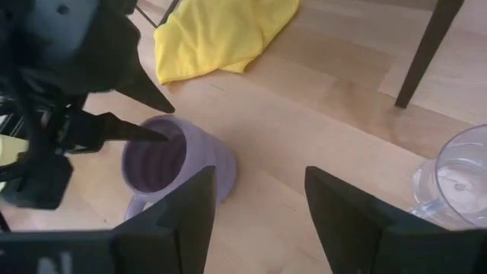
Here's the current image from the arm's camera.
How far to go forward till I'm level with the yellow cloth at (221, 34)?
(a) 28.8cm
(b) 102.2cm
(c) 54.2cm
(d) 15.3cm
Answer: a
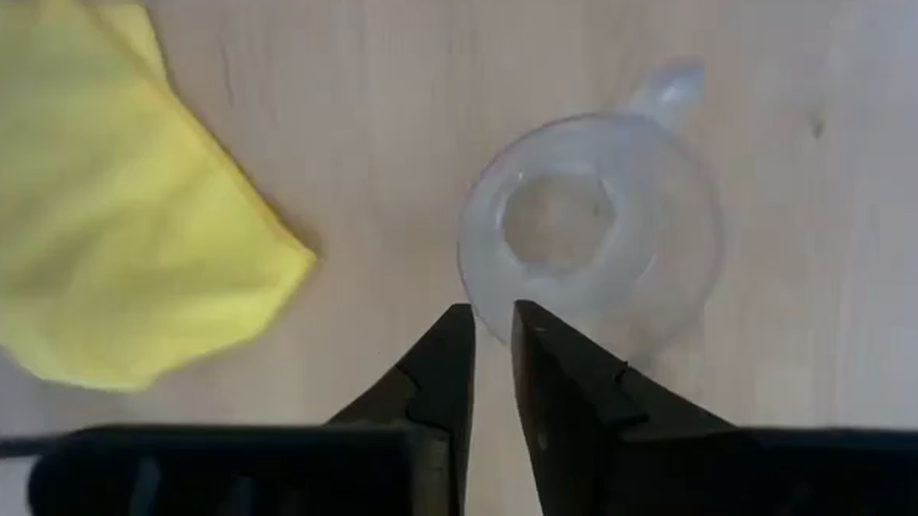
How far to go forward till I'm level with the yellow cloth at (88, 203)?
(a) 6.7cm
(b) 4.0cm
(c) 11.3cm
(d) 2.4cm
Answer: c
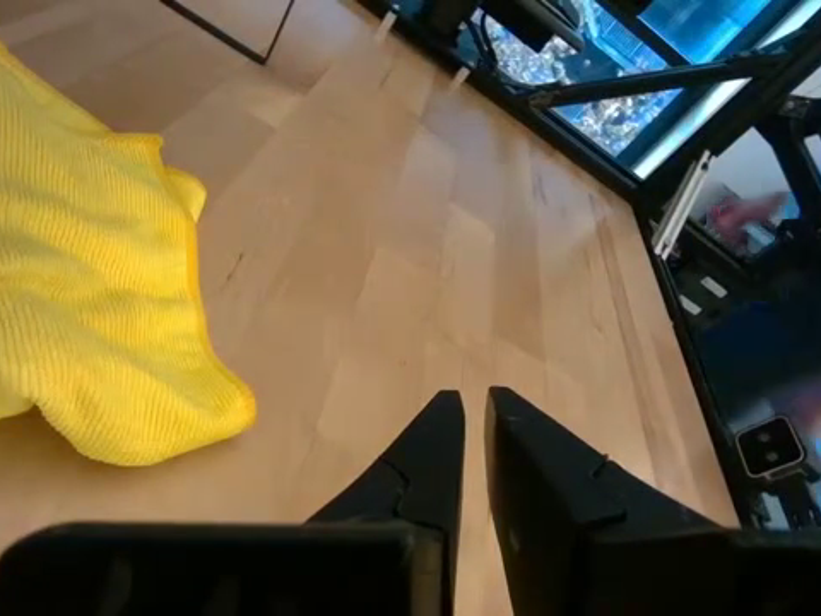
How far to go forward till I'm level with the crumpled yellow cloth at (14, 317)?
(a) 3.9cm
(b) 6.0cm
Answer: b
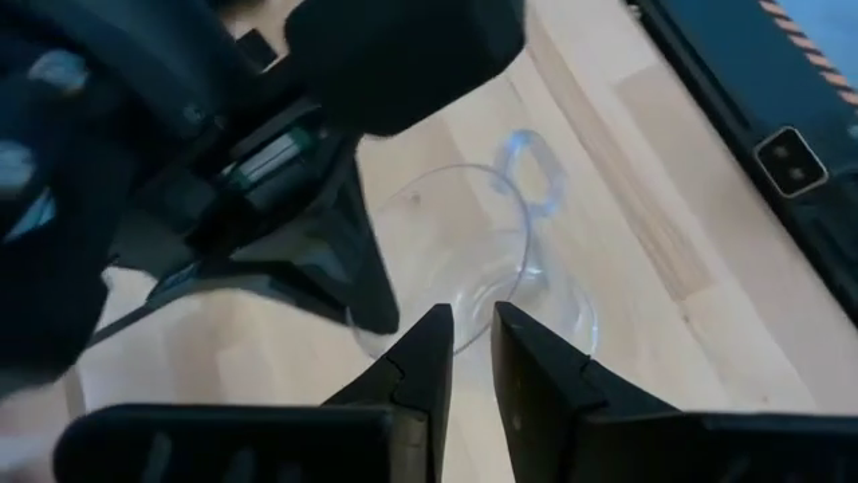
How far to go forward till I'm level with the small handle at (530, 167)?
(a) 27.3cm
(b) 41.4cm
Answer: a
